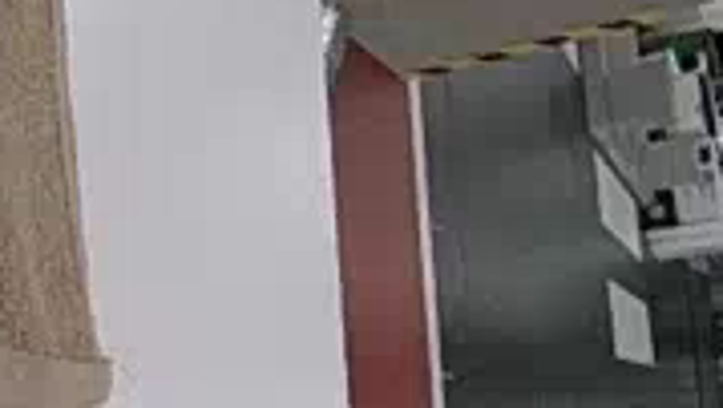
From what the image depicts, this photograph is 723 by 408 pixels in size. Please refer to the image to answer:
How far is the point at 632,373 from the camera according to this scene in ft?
22.509

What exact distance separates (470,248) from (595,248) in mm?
2780

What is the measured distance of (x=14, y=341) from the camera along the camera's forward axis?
24.7 centimetres

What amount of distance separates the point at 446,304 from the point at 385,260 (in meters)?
0.521

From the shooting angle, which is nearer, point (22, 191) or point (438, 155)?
point (22, 191)

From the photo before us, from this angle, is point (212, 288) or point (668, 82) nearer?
point (212, 288)

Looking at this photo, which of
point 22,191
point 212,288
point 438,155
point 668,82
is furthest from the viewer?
point 668,82

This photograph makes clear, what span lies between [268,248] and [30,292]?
15.1 cm

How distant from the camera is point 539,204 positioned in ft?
15.952

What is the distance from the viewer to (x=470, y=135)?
3877mm

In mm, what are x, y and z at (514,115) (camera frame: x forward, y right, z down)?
(4638, 743, -430)

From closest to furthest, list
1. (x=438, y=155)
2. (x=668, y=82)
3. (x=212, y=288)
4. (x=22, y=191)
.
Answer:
(x=22, y=191)
(x=212, y=288)
(x=438, y=155)
(x=668, y=82)

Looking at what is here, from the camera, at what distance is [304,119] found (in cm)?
45.4

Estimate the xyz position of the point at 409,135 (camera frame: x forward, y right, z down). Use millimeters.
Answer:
(3169, 154, -232)

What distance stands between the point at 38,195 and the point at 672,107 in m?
6.981

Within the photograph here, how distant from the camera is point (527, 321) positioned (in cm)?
427.0

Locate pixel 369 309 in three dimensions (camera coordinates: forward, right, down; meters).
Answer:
(2.695, 0.016, 0.324)

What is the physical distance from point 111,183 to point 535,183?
4658 millimetres

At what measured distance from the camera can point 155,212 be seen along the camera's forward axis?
0.325m

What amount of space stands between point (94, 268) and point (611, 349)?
6.339 metres

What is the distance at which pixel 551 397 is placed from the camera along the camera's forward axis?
449.2 cm

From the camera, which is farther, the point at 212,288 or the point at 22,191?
the point at 212,288

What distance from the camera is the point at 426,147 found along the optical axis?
3367 mm
